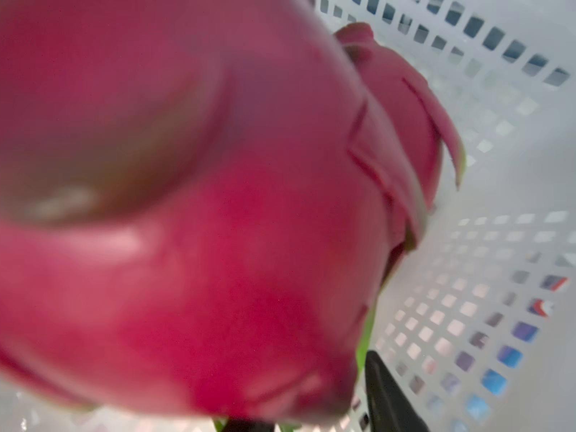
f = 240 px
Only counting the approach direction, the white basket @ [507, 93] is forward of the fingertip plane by 0.075 m.
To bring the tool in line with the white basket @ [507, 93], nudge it right.
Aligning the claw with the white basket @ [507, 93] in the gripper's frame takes 0.096 m right and 0.088 m up.
